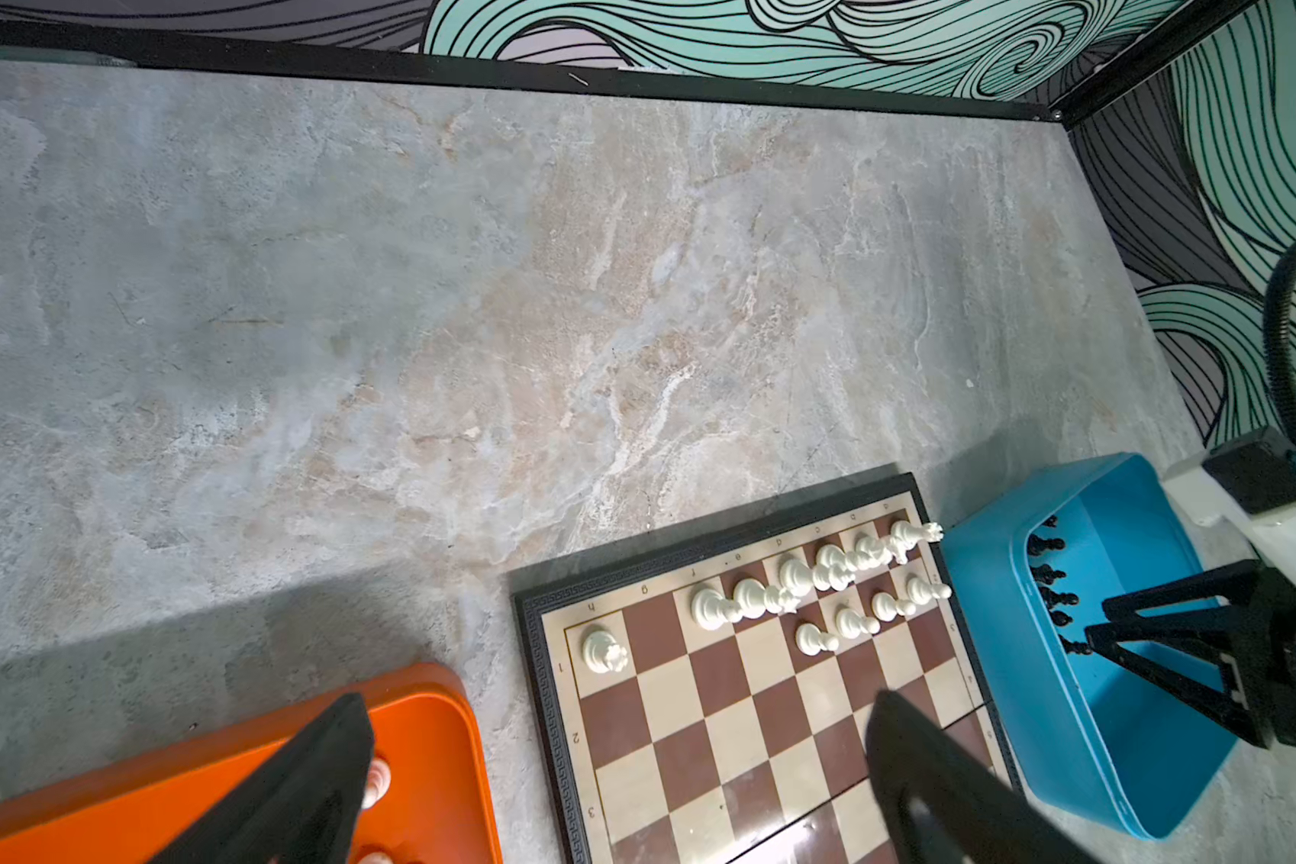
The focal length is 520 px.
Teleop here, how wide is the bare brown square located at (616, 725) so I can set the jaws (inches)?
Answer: 1.2
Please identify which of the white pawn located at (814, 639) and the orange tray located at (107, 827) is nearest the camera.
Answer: orange tray
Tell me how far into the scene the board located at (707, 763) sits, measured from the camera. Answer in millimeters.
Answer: 266
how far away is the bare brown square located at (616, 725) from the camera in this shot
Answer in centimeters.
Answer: 25.5
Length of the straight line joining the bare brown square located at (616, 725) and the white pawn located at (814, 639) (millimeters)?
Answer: 121
